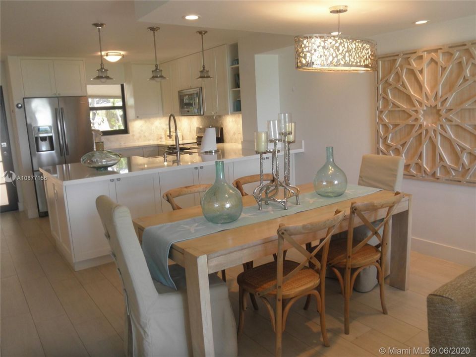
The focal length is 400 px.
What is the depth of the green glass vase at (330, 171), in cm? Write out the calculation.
Endpoints: (330, 146), (330, 197)
Real size ≈ 36.9 cm
Apparent size = 197 - 146 = 51 px
Distance from the camera = focal length * real size / apparent size = 400 * 36.9 / 51 = 289.4 cm
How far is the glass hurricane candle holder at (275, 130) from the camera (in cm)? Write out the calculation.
Endpoints: (272, 119), (275, 141)
Real size ≈ 14.1 cm
Apparent size = sqrt((275 - 272)^2 + (141 - 119)^2) = 22 px
Distance from the camera = focal length * real size / apparent size = 400 * 14.1 / 22 = 256.4 cm
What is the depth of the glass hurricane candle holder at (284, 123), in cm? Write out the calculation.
Endpoints: (284, 112), (285, 134)
Real size ≈ 14.9 cm
Apparent size = sqrt((285 - 284)^2 + (134 - 112)^2) = 22 px
Distance from the camera = focal length * real size / apparent size = 400 * 14.9 / 22 = 270.9 cm
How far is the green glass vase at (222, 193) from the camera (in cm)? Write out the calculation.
Endpoints: (221, 160), (221, 223)
Real size ≈ 37.9 cm
Apparent size = 223 - 160 = 63 px
Distance from the camera = focal length * real size / apparent size = 400 * 37.9 / 63 = 240.6 cm
